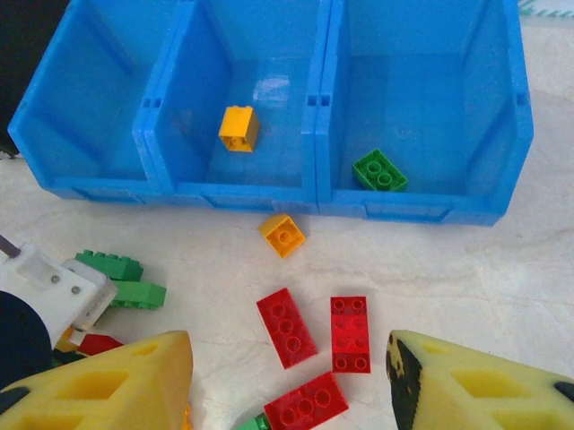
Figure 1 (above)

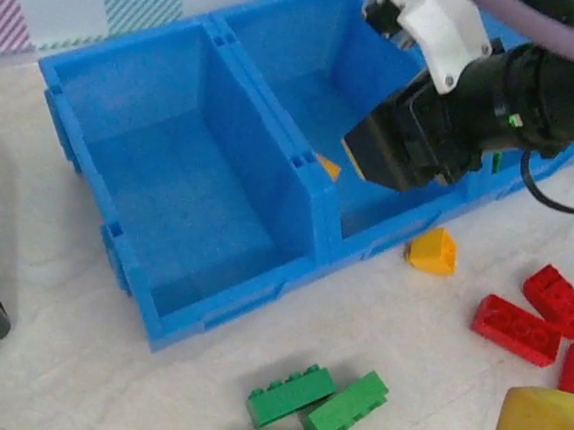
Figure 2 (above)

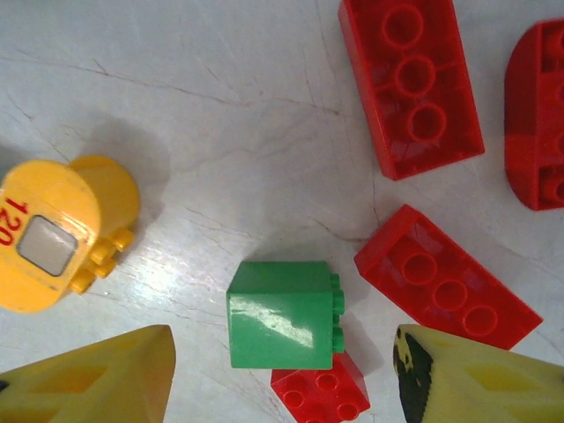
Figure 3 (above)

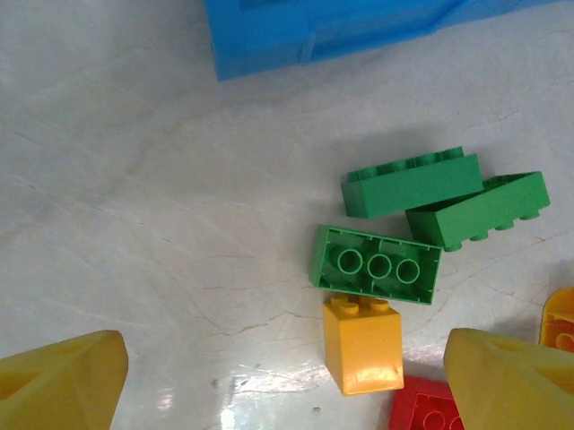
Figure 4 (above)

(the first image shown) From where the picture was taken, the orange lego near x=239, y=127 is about 38.7 centimeters away.
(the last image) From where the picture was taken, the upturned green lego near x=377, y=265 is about 18.8 centimeters away.
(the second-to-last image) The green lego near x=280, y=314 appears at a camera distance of 12.4 centimeters.
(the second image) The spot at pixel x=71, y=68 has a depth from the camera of 42.4 centimeters.
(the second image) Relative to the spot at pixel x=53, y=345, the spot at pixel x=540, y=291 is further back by 8.1 centimeters.
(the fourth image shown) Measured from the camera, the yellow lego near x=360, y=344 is 17.1 centimeters away.
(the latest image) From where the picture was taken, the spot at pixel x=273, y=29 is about 13.6 centimeters away.
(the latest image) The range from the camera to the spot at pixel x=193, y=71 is 18.6 centimeters.
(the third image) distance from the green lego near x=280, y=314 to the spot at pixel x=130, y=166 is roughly 8.9 centimeters
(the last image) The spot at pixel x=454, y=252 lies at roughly 21.0 centimeters from the camera.
